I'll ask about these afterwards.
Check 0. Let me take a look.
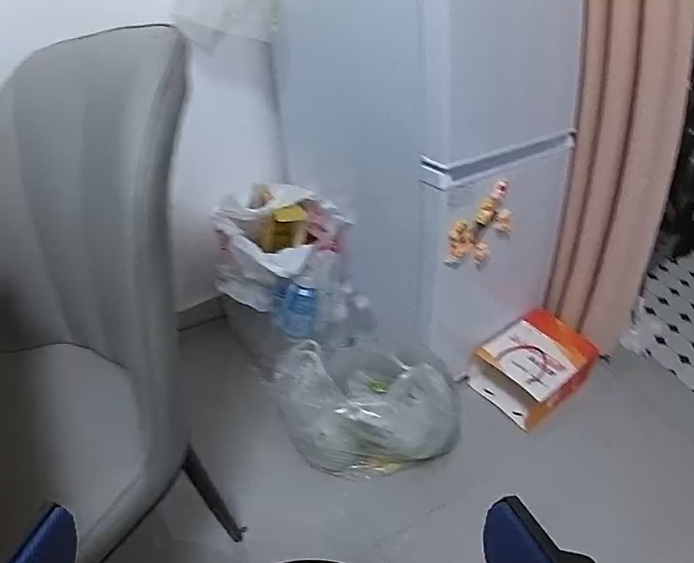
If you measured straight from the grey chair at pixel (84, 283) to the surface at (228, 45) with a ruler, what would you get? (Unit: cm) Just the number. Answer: 69.7
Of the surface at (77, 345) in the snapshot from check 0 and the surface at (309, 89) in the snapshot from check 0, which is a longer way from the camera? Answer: surface at (309, 89) in the snapshot from check 0
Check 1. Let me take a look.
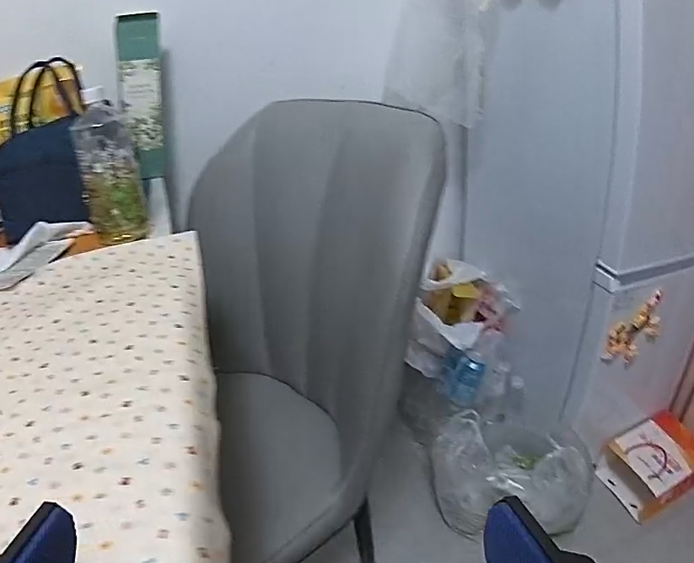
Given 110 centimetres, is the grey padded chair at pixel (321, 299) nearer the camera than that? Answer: Yep.
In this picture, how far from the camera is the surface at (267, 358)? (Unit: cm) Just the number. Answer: 88.6
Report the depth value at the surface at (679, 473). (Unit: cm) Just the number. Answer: 102.6
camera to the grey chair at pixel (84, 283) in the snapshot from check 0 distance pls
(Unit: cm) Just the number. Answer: 67.3
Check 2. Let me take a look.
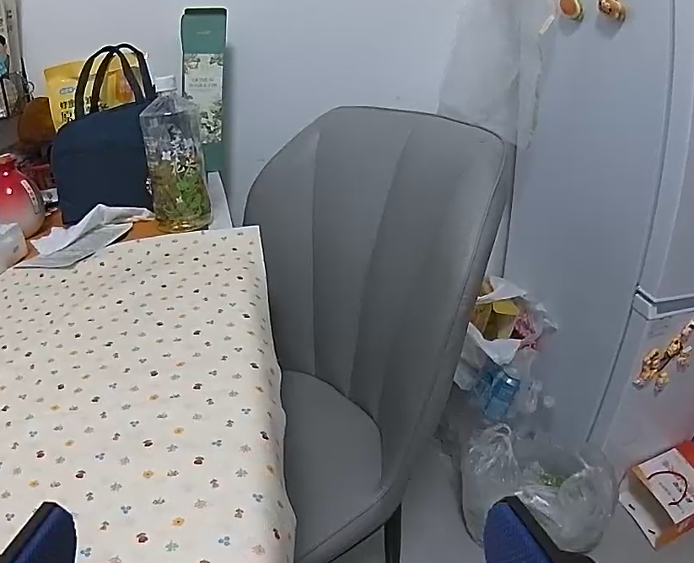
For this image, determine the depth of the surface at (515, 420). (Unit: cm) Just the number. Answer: 113.2
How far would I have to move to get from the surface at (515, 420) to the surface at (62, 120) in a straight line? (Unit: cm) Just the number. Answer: 115.4
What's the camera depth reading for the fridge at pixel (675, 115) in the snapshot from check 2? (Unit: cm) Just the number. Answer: 75.1
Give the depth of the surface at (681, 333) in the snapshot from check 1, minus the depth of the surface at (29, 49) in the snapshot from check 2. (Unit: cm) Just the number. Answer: 18.9
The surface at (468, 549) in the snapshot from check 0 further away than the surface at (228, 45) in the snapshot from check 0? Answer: Nope.
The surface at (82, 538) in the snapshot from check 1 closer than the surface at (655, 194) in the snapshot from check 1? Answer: Yep.
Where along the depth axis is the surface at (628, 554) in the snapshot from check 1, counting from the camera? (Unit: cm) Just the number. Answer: 94.9
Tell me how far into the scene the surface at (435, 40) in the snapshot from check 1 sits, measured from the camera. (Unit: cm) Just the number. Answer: 111.2
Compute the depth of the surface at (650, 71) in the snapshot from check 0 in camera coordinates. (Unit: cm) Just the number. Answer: 83.2
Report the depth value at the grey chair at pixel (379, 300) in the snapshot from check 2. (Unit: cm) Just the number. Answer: 78.2
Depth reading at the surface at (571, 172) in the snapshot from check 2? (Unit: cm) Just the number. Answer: 106.7
